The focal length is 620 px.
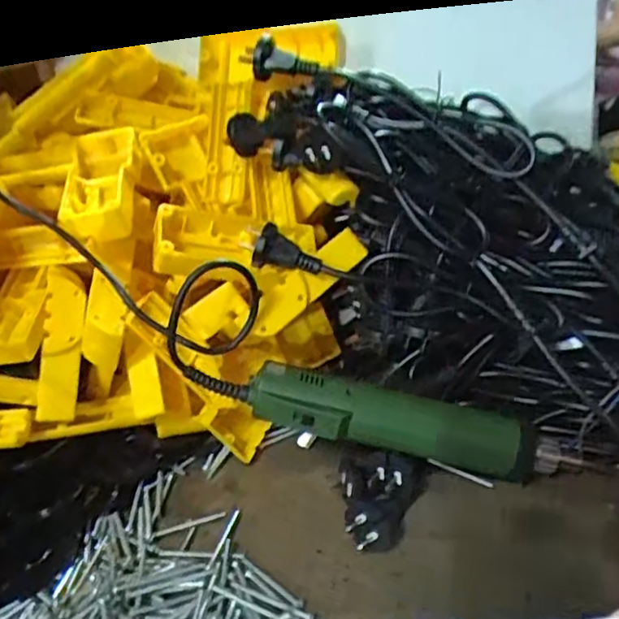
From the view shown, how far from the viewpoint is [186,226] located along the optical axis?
441mm

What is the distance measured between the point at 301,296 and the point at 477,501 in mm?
183

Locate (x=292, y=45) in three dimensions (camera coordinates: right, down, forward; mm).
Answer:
(-14, -211, 500)

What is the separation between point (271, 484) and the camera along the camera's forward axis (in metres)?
0.455

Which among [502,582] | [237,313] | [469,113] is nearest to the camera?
[502,582]

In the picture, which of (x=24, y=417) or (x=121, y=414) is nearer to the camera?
(x=24, y=417)

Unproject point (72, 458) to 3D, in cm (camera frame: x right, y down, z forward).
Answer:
(-17.8, 11.2, 47.0)

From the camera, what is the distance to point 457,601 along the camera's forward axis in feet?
1.166

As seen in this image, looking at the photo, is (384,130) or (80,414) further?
(80,414)

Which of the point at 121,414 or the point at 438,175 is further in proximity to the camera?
the point at 121,414

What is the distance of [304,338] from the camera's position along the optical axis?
510 mm

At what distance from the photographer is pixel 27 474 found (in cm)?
45.2

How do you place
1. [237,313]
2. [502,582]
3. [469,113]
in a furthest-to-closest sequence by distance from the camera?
[469,113] > [237,313] > [502,582]

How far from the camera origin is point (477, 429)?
411mm

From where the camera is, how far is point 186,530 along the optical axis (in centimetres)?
43.6

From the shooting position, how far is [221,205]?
485 millimetres

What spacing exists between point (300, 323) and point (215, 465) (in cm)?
12.9

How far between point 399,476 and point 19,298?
11.99 inches

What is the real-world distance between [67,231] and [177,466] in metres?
0.197

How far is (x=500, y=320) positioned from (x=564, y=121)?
214 mm

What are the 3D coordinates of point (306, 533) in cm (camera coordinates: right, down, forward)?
(-0.2, 14.9, 41.5)

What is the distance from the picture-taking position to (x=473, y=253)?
0.436 m

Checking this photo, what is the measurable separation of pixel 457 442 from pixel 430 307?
0.093 meters
